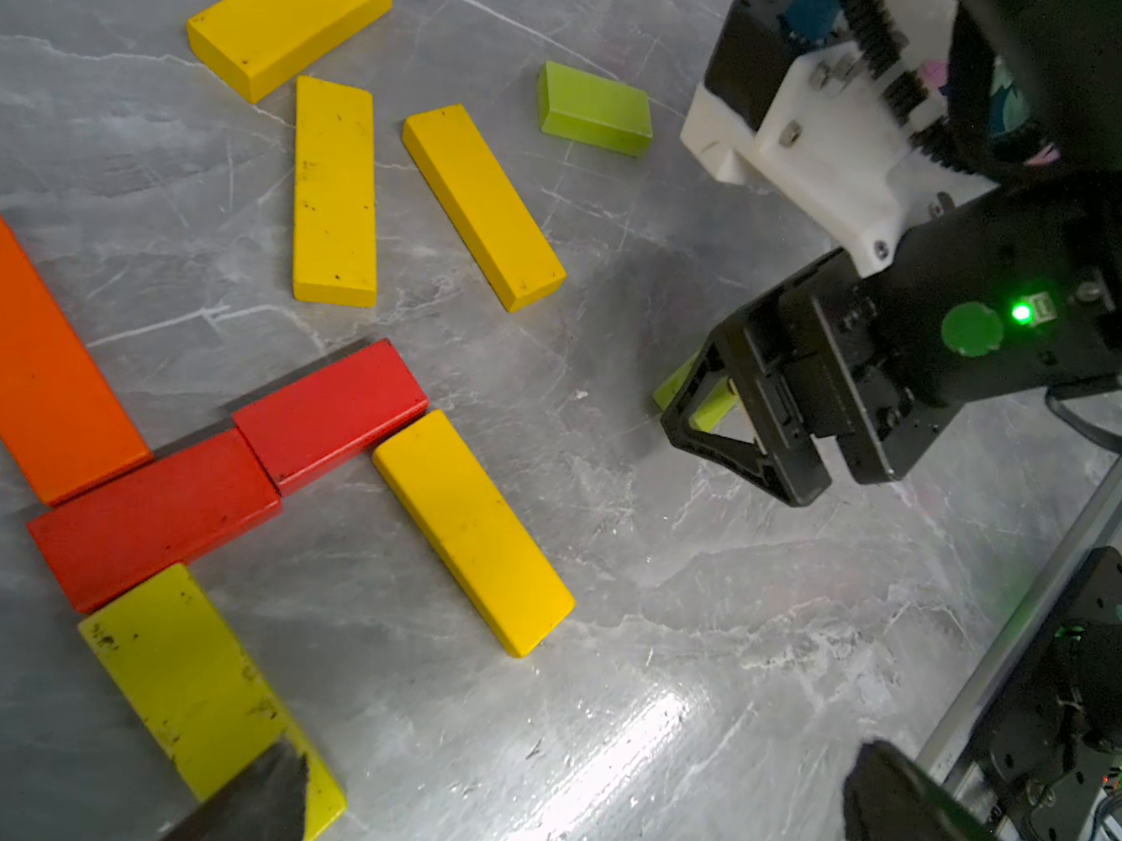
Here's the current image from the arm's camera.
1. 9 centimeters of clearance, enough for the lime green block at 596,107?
yep
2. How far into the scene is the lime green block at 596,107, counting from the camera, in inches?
Depth: 11.7 inches.
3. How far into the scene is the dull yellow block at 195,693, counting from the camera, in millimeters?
Roughly 167 millimeters from the viewpoint.
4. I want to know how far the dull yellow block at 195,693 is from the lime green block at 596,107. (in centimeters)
Best guess: 29.4 centimeters.
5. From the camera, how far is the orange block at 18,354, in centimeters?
Close to 17.2 centimeters.
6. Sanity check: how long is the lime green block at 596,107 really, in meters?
About 0.063 meters.
